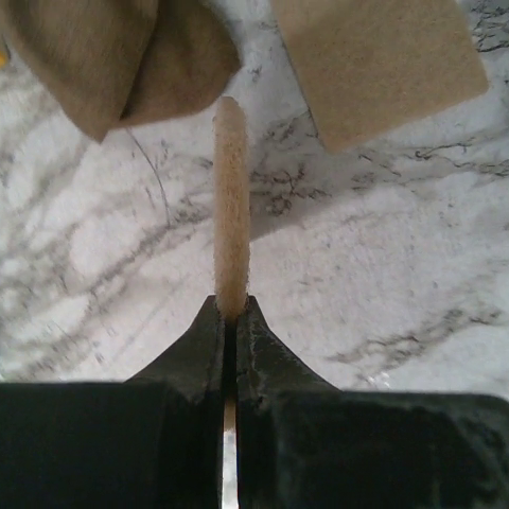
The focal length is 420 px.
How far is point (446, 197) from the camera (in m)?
0.244
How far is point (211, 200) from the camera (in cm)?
28.7
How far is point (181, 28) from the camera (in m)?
0.273
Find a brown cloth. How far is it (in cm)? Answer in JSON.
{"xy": [122, 63], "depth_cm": 23.5}
